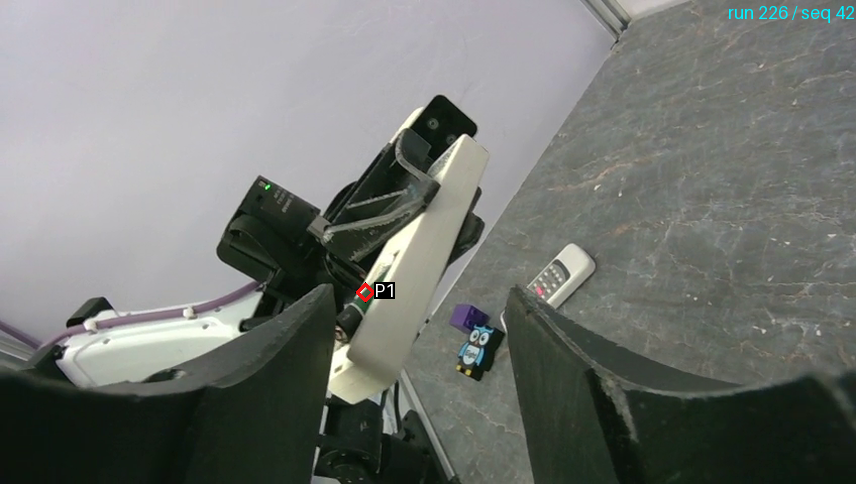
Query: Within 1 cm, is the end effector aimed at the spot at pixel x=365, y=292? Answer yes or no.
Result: No.
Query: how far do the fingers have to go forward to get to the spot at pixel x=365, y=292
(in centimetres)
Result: 0.9
